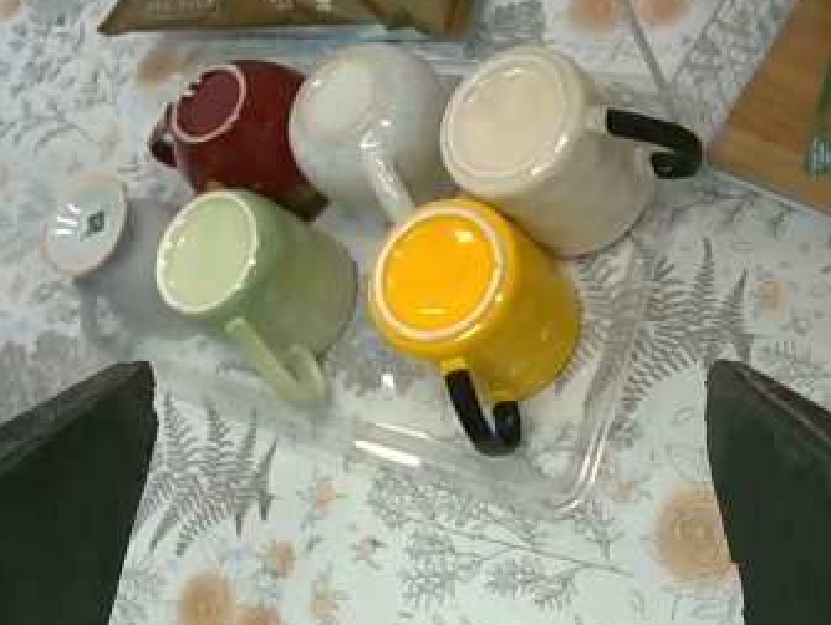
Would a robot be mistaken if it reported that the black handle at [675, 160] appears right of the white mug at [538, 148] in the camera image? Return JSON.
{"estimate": "no"}
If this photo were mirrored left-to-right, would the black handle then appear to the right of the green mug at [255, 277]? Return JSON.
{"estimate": "no"}
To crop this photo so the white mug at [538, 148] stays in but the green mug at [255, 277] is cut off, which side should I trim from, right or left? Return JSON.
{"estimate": "left"}
